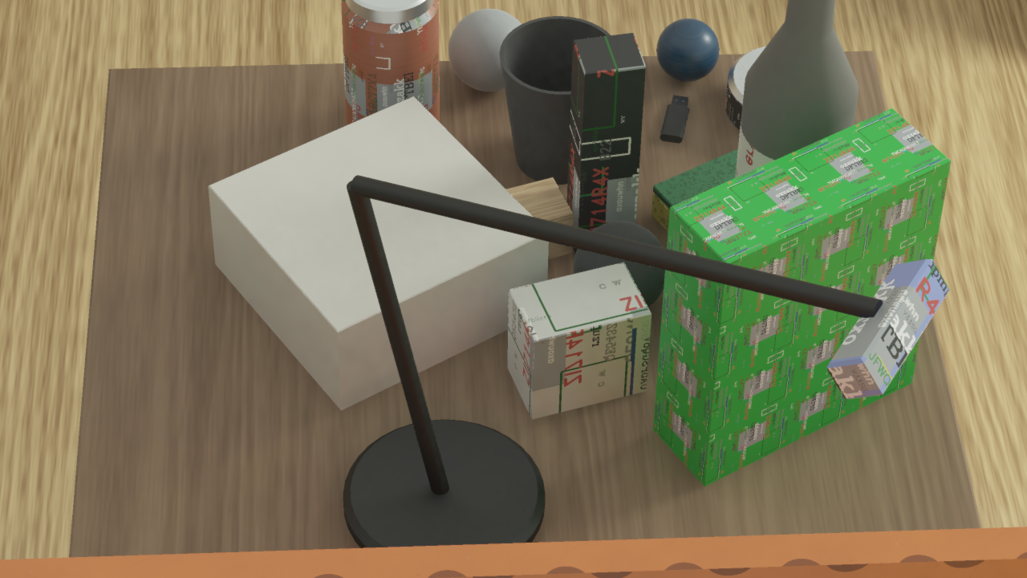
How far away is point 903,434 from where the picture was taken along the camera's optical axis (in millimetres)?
1822

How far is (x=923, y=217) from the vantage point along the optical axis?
68.16 inches

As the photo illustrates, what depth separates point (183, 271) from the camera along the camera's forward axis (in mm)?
1923

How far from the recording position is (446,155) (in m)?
1.898

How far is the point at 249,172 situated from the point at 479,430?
0.255 m

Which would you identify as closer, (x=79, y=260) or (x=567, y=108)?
(x=567, y=108)

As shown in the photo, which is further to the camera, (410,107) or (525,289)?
(410,107)

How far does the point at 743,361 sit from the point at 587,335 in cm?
12.0

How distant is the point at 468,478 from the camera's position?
176.6cm

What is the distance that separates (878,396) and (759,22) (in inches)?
57.83

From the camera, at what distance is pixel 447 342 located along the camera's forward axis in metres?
1.853

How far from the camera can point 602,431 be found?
1821mm

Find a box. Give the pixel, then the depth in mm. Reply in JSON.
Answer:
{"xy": [578, 339], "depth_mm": 1785}

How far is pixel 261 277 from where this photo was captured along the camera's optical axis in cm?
185.7

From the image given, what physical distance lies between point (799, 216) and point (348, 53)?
0.435 metres

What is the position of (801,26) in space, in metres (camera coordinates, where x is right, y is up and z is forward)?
(0.187, 0.170, 1.736)

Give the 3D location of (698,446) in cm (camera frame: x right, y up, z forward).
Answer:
(12.2, -10.4, 177.1)

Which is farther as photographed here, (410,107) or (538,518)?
(410,107)
